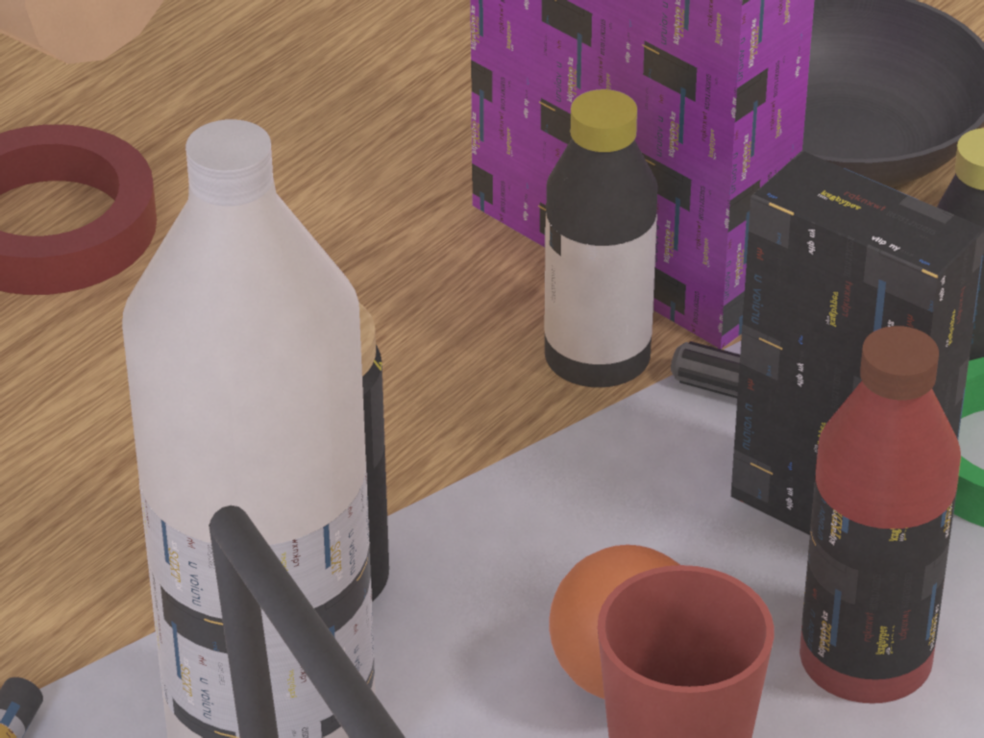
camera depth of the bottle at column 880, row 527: 4.0 feet
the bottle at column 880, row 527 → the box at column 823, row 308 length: 0.4 feet
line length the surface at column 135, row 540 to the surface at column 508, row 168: 0.9 feet
